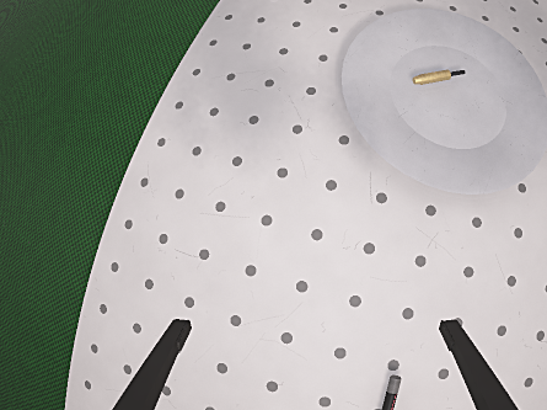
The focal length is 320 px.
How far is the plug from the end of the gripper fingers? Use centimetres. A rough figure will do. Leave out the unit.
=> 23
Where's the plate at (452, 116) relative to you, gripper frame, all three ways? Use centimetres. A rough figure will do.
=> 12 to the right, 8 up and 16 forward
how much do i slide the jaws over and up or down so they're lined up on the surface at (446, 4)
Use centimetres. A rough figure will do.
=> 15 to the right and 20 up
